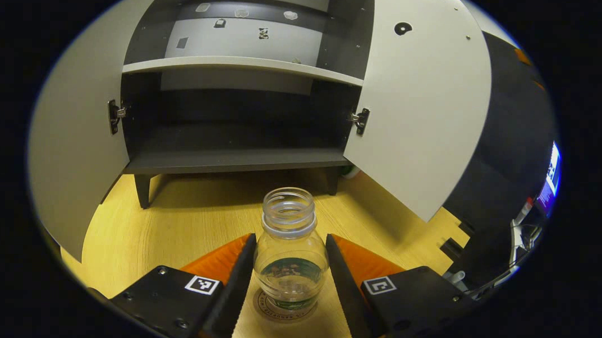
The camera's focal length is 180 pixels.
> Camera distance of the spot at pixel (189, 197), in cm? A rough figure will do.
~35cm
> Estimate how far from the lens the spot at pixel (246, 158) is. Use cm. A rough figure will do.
~31cm
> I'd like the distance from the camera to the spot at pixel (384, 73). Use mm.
~263mm
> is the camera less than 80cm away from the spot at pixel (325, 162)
Yes
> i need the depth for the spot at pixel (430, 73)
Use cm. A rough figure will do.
~18cm
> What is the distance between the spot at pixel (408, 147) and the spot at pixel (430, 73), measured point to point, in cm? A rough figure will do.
~15cm
